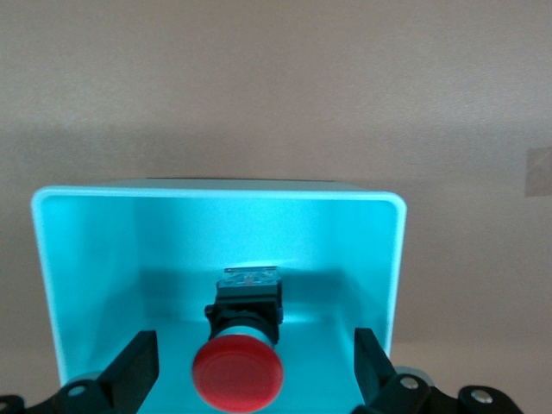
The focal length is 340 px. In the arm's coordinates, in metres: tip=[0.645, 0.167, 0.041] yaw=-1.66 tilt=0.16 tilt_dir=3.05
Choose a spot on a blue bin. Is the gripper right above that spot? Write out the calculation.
Blue bin: pixel (389, 259)
Going straight down, the gripper lands at: (257, 337)
Gap right in the image ~ 0.058 m
Gap up in the image ~ 0.044 m
Image right, in the arm's axes = (cos(yaw), sin(yaw)) = (cos(-1.66), sin(-1.66)) = (-0.089, -0.996)
Image up, in the arm's axes = (-sin(yaw), cos(yaw)) = (0.996, -0.089)
Move = gap right * image right + gap up * image up = 0.058 * (-0.089, -0.996) + 0.044 * (0.996, -0.089) = (0.039, -0.062) m
Target = tip + move = (0.645, 0.167) + (0.039, -0.062) = (0.684, 0.105) m
Length of the move = sqrt(0.039**2 + (-0.062)**2) = 0.073 m
Lined up (within 0.02 m)? 0.073 >= 0.02, so no
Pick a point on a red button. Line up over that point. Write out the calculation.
Red button: pixel (239, 377)
Going straight down, the gripper lands at: (257, 337)
Gap right in the image ~ -0.006 m
Gap up in the image ~ -0.001 m
Image right, in the arm's axes = (cos(yaw), sin(yaw)) = (cos(-1.66), sin(-1.66)) = (-0.089, -0.996)
Image up, in the arm's axes = (-sin(yaw), cos(yaw)) = (0.996, -0.089)
Move = gap right * image right + gap up * image up = -0.006 * (-0.089, -0.996) + (-0.001) * (0.996, -0.089) = (0.000, 0.006) m
Target = tip + move = (0.645, 0.167) + (0.000, 0.006) = (0.645, 0.173) m
Length of the move = sqrt(0.000**2 + 0.006**2) = 0.006 m
Lined up to begin with (within 0.02 m)? 0.006 < 0.02, so yes
